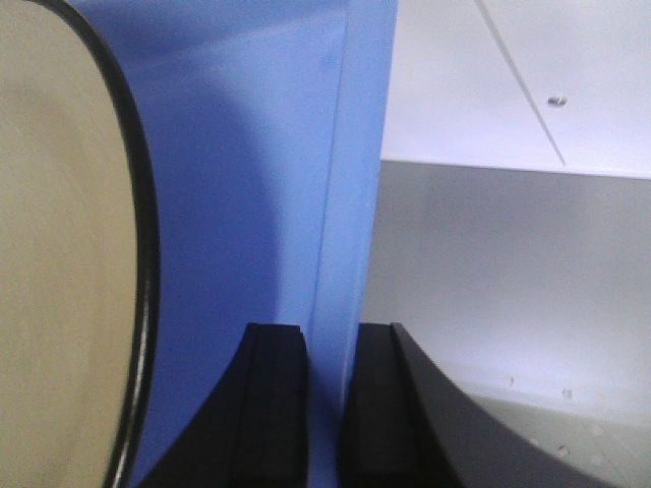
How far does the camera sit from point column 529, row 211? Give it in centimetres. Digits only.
105.4
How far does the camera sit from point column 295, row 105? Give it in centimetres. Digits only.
17.6
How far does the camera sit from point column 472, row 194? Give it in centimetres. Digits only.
112.4
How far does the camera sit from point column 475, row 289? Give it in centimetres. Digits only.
109.2
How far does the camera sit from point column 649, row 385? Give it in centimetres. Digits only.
90.4
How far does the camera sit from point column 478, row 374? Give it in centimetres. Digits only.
106.2
